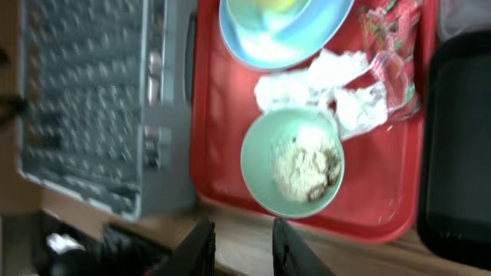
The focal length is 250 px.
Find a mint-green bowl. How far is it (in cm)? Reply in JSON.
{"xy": [291, 165], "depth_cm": 30.3}
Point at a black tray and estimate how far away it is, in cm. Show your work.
Pixel: (460, 153)
Opposite edges: (454, 38), (454, 260)
Apparent size = 260 − 38 = 222 px
Physical size ≈ 19.1 cm
Distance = focal length × physical size ÷ apparent size = 250 × 19.1 ÷ 222 = 21.5 cm
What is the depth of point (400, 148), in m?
0.253
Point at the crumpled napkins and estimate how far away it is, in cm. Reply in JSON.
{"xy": [322, 80], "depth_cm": 27.9}
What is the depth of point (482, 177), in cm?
22.2
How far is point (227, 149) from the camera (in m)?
0.371
